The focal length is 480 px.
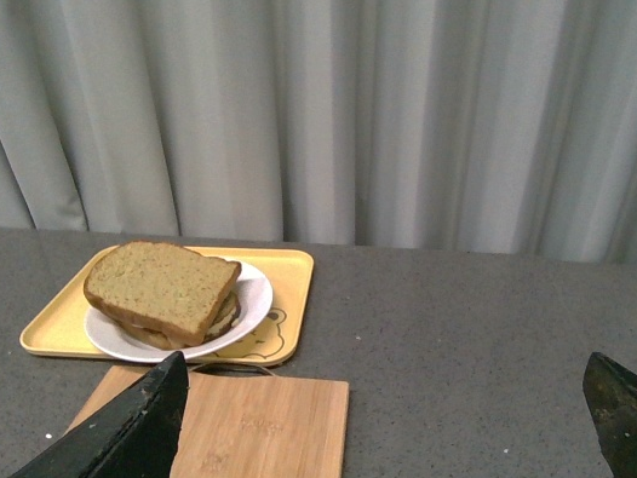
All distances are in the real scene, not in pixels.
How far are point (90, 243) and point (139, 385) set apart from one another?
741mm

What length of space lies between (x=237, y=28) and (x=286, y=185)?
22.8 centimetres

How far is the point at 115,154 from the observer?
2.246 ft

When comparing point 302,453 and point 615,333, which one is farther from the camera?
point 615,333

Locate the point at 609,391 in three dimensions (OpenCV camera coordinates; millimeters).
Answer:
(55, 29, 88)

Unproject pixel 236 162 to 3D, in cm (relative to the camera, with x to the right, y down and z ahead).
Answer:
(-11.4, -10.6, 68.3)

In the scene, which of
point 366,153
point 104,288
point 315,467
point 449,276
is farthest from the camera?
point 366,153

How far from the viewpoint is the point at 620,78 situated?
0.584 m

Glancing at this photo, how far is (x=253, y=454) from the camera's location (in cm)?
38.5

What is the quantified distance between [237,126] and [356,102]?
163 mm

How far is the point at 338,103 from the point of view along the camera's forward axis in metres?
0.640

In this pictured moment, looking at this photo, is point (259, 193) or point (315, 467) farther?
point (259, 193)

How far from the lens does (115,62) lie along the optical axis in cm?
62.0

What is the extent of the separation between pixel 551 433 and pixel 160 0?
2.139 ft

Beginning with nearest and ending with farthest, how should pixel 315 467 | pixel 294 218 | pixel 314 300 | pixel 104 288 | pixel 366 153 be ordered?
pixel 315 467, pixel 104 288, pixel 314 300, pixel 366 153, pixel 294 218

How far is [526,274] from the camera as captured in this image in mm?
654

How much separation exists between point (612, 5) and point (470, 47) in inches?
6.54

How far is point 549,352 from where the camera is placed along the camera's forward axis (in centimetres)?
51.0

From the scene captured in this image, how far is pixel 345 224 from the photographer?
0.737 metres

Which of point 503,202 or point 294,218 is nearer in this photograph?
point 503,202

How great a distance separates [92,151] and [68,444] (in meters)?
0.720

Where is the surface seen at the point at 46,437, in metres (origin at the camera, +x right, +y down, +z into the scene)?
(-0.245, 0.179, 0.433)

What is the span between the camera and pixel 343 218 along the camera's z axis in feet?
2.392
